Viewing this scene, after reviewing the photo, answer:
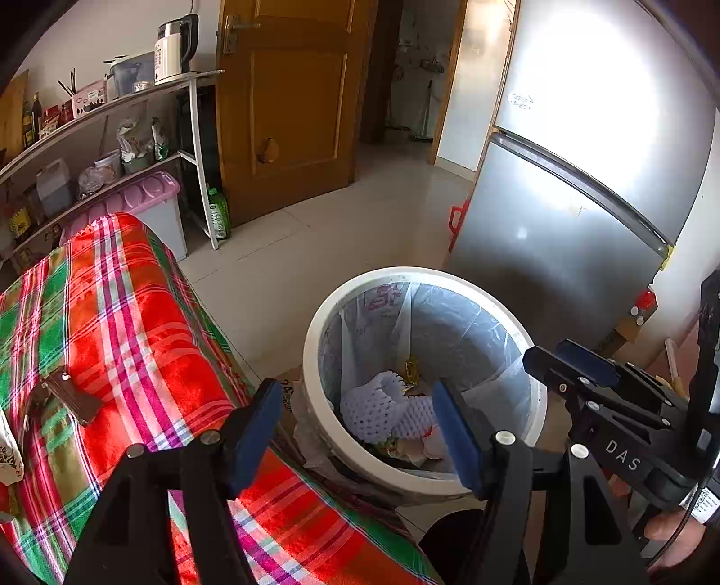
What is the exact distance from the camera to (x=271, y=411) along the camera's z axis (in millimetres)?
98

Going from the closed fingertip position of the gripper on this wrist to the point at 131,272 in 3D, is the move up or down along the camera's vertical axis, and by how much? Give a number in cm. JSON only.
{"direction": "up", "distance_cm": 7.2}

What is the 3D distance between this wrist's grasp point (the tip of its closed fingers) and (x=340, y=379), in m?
0.180

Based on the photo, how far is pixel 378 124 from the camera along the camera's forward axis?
2.354 metres

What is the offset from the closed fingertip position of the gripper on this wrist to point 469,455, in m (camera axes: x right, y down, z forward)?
(0.034, 0.009, -0.060)

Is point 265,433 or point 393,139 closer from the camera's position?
point 265,433

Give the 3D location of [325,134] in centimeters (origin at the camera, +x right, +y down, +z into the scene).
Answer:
(-15.4, -87.2, 117.8)

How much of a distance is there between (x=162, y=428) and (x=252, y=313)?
75.7 centimetres

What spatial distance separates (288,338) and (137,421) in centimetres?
68.9

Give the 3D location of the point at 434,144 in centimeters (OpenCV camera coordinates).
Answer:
(69.0, -146.1, 207.1)

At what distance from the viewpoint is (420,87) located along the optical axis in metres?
2.463

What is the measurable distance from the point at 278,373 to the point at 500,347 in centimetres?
58.8

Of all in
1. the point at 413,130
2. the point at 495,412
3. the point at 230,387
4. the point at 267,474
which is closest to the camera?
the point at 267,474

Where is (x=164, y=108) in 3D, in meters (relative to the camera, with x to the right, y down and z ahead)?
(-0.833, -0.877, 0.738)

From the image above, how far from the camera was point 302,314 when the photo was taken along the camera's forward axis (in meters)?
0.875

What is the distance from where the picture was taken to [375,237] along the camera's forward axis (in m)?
1.224

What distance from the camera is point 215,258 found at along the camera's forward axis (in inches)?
39.23

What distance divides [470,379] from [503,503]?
1.061 ft

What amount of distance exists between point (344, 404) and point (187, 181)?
47.57 inches

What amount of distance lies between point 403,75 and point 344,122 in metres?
1.961

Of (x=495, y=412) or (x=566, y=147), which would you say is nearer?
(x=495, y=412)

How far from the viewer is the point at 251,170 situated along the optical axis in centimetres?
102.7

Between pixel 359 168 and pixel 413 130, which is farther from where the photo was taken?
pixel 413 130

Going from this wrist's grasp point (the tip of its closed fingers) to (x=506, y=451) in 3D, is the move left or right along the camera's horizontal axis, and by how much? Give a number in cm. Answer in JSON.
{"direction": "right", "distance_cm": 4.3}

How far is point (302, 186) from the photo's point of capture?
1.288 m

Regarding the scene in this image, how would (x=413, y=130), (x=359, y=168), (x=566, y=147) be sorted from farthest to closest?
(x=413, y=130), (x=359, y=168), (x=566, y=147)

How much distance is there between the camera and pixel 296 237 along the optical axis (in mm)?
1145
